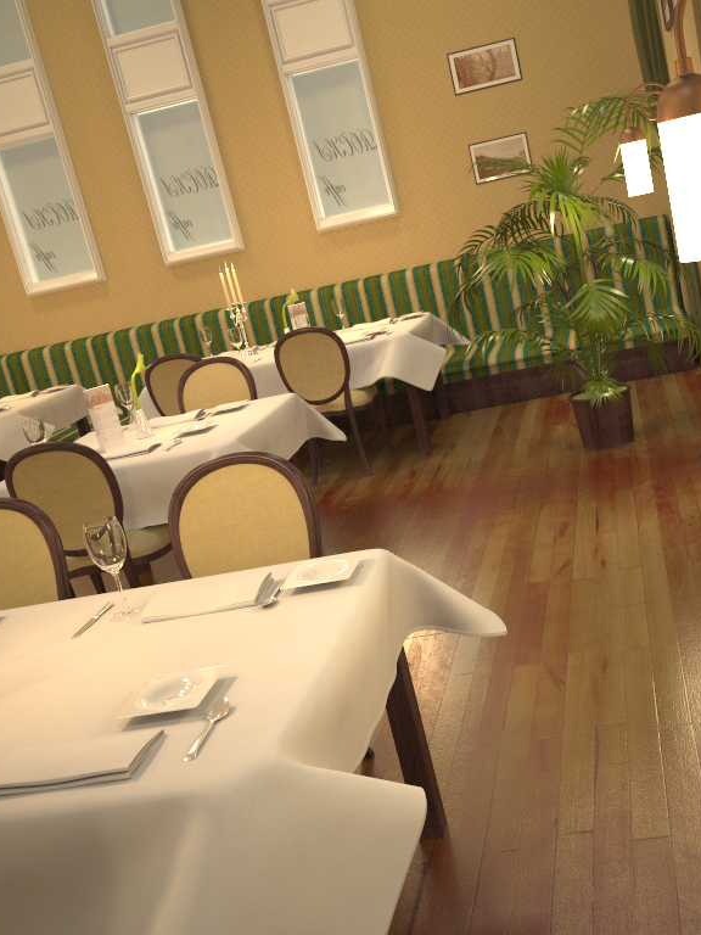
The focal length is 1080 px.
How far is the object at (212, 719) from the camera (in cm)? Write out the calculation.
Edge pixels: (227, 698), (184, 758)
Actual size ≈ 12.3 cm
Size in pixels = √((227 - 184)² + (758 - 698)²) = 74 px
Distance from the camera = focal length × actual size / size in pixels = 1080 × 12.3 / 74 = 179.5 cm
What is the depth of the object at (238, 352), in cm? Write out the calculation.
Edge pixels: (219, 352), (262, 355)
Actual size ≈ 29.4 cm
Size in pixels = √((262 - 219)² + (355 - 352)²) = 43 px
Distance from the camera = focal length × actual size / size in pixels = 1080 × 29.4 / 43 = 738.4 cm
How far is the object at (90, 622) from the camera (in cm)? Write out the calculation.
Edge pixels: (73, 638), (112, 602)
Actual size ≈ 12.2 cm
Size in pixels = √((112 - 73)² + (638 - 602)²) = 53 px
Distance from the camera = focal length × actual size / size in pixels = 1080 × 12.2 / 53 = 248.6 cm
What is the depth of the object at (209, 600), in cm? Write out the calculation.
Edge pixels: (143, 611), (278, 586)
Actual size ≈ 31.1 cm
Size in pixels = √((278 - 143)² + (611 - 586)²) = 137 px
Distance from the camera = focal length × actual size / size in pixels = 1080 × 31.1 / 137 = 245.2 cm
